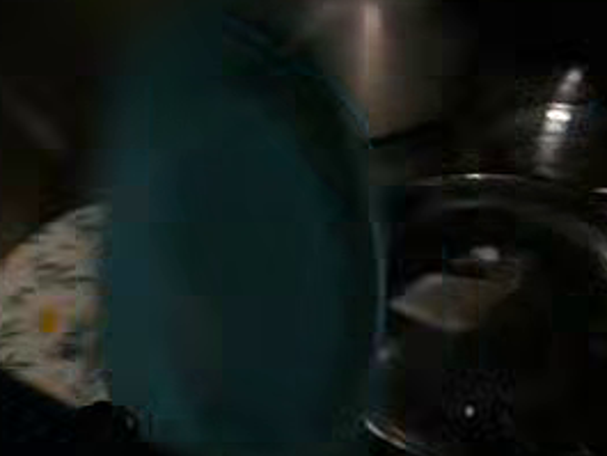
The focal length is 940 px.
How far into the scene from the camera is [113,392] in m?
0.305

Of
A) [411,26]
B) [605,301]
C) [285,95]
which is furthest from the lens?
[411,26]

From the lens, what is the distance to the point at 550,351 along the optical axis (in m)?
0.399

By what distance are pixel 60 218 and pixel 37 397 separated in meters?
0.305

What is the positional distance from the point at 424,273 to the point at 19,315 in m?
0.186

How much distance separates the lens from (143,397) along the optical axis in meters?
0.304

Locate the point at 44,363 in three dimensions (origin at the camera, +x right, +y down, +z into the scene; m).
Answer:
(-0.114, 0.059, 0.399)

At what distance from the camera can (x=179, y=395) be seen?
302 millimetres

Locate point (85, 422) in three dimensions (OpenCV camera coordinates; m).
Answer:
(-0.026, 0.023, 0.110)

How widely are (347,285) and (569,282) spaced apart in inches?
7.07

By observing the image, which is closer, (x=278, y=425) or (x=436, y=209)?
(x=278, y=425)

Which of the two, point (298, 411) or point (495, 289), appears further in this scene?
point (495, 289)

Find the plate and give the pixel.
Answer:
[237,276]

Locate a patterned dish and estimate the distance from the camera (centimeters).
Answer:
(40, 315), 41.8 centimeters

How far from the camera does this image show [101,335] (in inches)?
11.97

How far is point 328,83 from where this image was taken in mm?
251

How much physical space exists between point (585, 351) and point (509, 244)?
0.204 feet

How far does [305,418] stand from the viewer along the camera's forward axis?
29.1cm

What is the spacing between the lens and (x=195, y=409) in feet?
0.992
